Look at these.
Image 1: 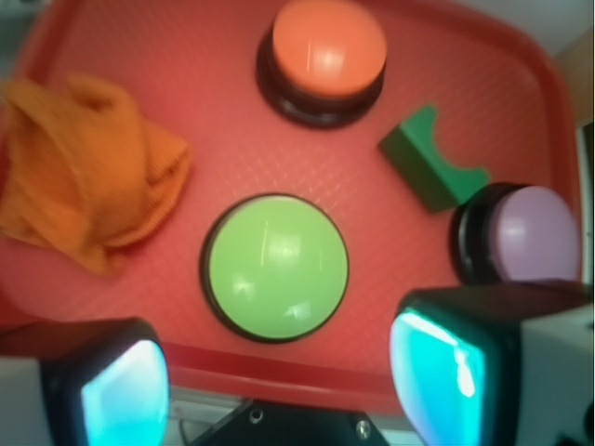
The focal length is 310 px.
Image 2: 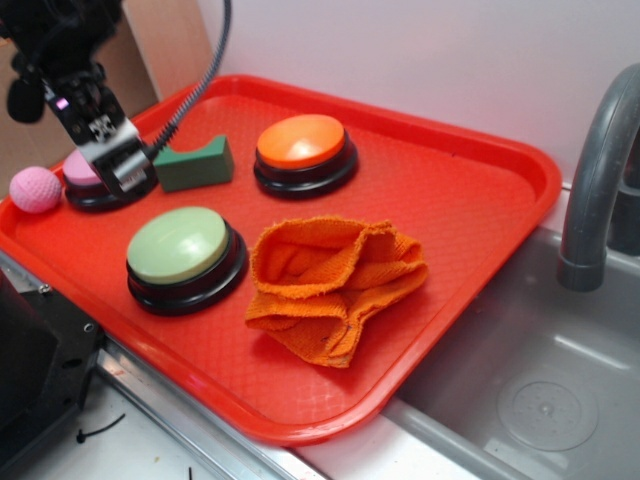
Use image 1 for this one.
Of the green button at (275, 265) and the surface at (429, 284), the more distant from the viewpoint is the surface at (429, 284).
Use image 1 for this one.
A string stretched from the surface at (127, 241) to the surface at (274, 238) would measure 74 millimeters.
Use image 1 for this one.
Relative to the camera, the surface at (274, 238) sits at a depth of 152 millimeters.
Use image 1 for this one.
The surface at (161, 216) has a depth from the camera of 165 millimeters.
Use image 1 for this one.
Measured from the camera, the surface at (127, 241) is 152 millimeters away.
